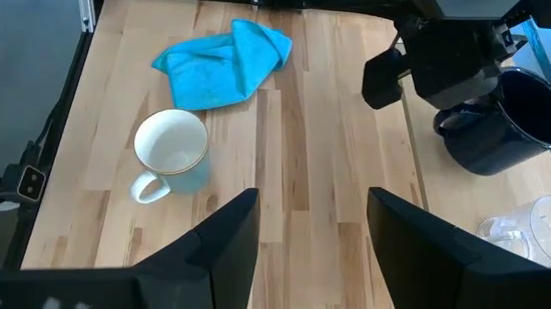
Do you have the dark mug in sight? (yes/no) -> Yes.
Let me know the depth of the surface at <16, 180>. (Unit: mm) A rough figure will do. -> About 453 millimeters.
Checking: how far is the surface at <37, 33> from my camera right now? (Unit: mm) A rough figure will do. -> About 1675 millimeters.
